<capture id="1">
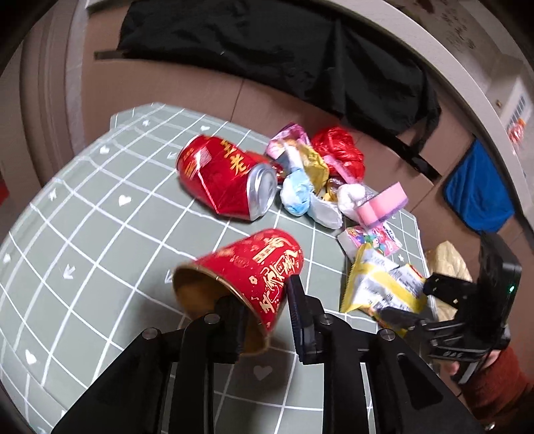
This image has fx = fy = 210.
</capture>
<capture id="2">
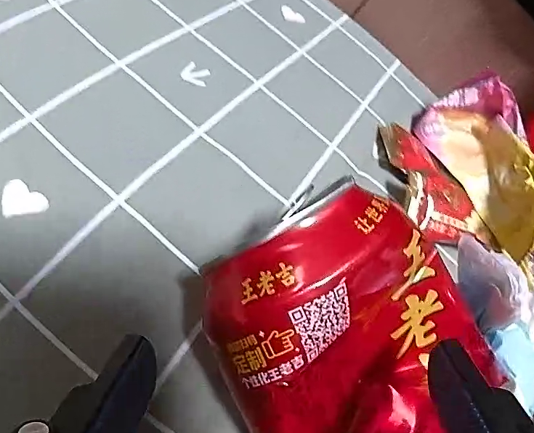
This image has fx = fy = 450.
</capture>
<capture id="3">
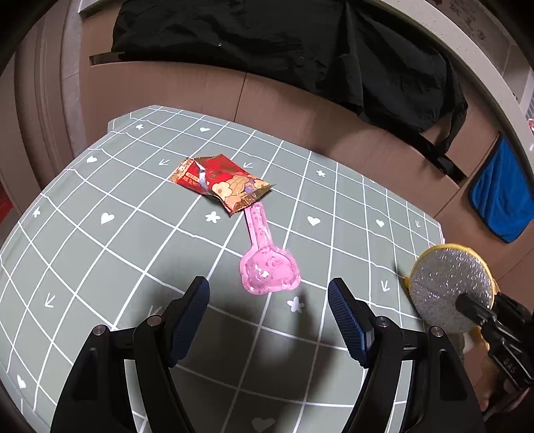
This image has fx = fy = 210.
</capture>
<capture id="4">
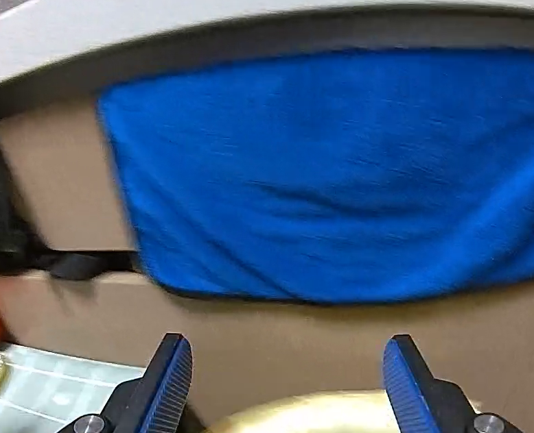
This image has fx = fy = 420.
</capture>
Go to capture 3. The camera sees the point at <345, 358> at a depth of 0.13 m.
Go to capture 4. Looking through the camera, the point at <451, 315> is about 0.29 m away.
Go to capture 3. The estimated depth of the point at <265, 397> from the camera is 0.10 m.
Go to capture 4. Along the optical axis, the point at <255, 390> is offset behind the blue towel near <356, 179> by 0.10 m.
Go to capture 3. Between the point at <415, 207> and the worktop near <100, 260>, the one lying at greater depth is the point at <415, 207>.
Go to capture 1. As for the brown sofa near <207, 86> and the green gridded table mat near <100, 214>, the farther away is the brown sofa.
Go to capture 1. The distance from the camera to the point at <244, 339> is 0.07 m.
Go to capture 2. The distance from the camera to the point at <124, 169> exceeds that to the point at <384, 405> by 0.05 m.
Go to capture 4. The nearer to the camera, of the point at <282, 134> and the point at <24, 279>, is the point at <282, 134>.
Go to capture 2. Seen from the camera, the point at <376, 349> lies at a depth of 0.11 m.
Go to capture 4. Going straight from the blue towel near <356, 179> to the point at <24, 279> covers 0.34 m.
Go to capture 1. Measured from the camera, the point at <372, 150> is 0.33 m away.
